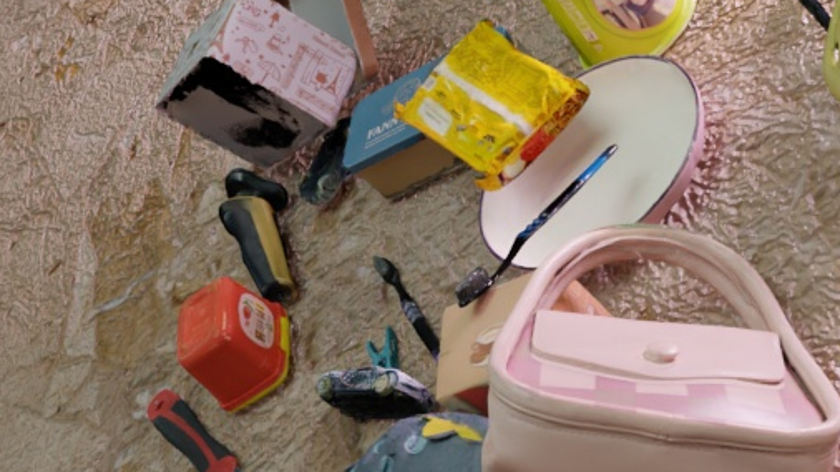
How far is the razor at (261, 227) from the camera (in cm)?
137.3
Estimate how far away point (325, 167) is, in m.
1.359
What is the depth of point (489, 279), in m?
1.023
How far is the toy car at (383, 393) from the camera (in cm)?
113.5
